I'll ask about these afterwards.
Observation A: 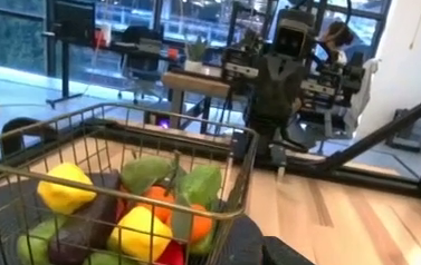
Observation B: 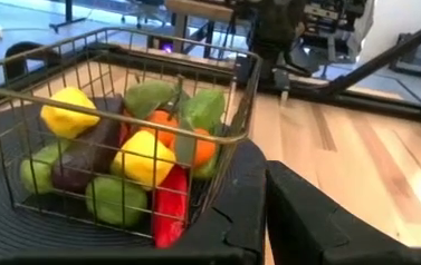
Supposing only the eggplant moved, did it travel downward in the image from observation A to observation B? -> no
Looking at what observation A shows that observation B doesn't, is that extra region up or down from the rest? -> up
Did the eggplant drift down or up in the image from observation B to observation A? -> down
